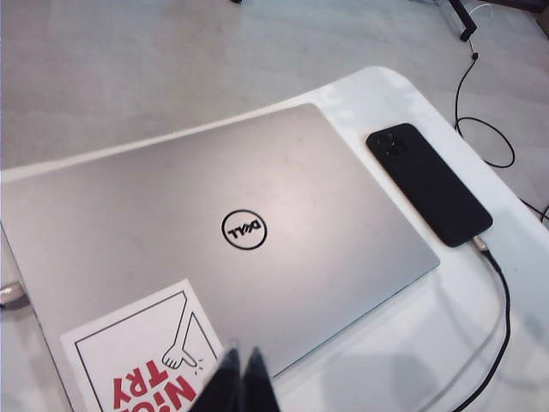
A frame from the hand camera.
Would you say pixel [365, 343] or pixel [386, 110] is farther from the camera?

Pixel [386, 110]

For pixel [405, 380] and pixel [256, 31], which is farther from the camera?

Pixel [256, 31]

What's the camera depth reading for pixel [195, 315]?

0.289 m

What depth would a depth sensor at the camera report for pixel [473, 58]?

2.082 m

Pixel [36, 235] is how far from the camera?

0.287 m

